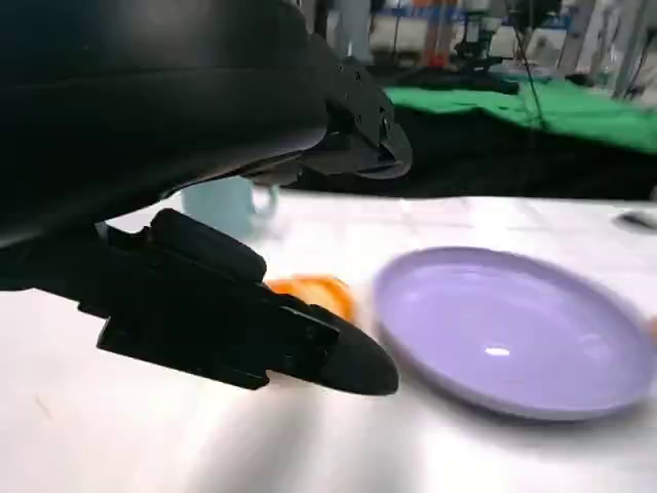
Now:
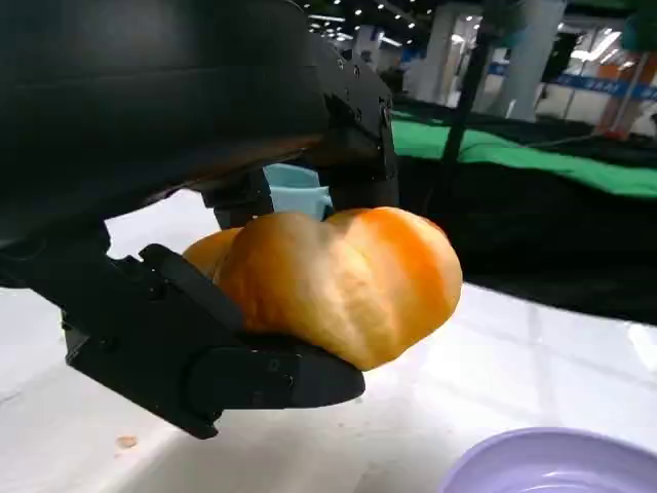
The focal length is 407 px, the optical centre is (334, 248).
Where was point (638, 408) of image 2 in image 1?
[471, 240]
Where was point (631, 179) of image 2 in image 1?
[449, 98]
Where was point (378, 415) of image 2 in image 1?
[332, 281]
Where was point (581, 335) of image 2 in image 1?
[436, 212]
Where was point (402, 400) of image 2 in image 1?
[342, 270]
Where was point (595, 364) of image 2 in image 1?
[446, 225]
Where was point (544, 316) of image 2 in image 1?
[412, 207]
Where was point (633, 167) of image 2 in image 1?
[450, 89]
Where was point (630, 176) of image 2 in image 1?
[449, 96]
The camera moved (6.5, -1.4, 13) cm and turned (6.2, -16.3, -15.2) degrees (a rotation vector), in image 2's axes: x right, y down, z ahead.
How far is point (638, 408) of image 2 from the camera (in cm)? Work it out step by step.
Match in image 1: (471, 240)
Lens distortion: small
Corrected for the turn = (471, 240) rotated by (-6.2, 16.3, 15.2) degrees = (609, 345)
Disparity in y = 345 - 408 = -63 px
Pixels from centre = 345 - 248 = 97 px
Depth = (focal length * move down - pixels from centre * move ahead) / disparity = (407 * (-1.4) - 97 * 13) / (-63) = (-569.8 - 1261) / (-63) = -1830.8 / (-63) = 29.1 cm
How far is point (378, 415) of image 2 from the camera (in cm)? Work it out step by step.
Match in image 1: (332, 281)
Lens distortion: small
Corrected for the turn = (332, 281) rotated by (-6.2, 16.3, 15.2) degrees = (435, 342)
Disparity in y = 342 - 415 = -73 px
Pixels from centre = 342 - 248 = 94 px
Depth = (focal length * move down - pixels from centre * move ahead) / disparity = (407 * (-1.4) - 94 * 13) / (-73) = (-569.8 - 1222) / (-73) = -1791.8 / (-73) = 24.5 cm
